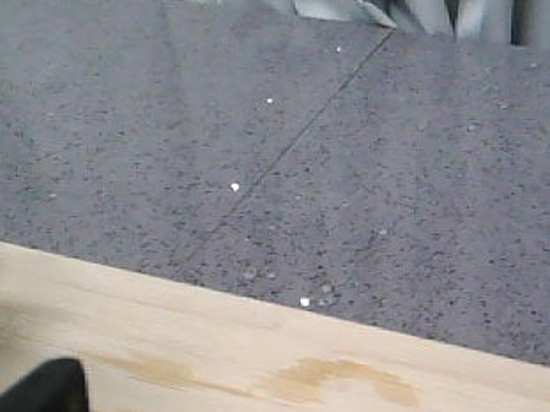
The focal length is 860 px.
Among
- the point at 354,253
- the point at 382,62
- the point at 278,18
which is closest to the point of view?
the point at 354,253

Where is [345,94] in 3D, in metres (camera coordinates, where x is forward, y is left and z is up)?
(0.538, -0.044, 0.070)

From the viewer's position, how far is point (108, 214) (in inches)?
17.52

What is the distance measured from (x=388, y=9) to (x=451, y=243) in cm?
27.2

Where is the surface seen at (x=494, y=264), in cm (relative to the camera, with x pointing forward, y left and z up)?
(38.7, -10.0, -2.7)

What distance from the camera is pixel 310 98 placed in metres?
0.537

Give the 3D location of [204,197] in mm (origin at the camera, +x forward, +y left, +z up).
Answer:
(452, 36, 5)

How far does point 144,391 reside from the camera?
1.039ft

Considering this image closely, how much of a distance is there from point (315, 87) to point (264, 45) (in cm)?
7.9

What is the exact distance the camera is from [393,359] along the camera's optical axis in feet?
1.042

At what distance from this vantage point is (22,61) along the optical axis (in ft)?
2.009

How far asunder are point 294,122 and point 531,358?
0.226m

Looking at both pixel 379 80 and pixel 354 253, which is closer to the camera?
pixel 354 253

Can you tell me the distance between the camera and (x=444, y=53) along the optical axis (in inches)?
22.76

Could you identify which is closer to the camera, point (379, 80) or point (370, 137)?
point (370, 137)

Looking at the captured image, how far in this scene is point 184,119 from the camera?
1.720 feet

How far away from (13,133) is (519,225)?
29.6 centimetres

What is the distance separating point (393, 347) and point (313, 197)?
13.7 centimetres

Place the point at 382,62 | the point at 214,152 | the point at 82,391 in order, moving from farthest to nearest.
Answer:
the point at 382,62 → the point at 214,152 → the point at 82,391

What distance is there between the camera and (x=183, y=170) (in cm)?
47.6

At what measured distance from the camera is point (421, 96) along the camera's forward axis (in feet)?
1.735

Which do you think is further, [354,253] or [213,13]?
[213,13]

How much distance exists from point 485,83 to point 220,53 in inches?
7.28
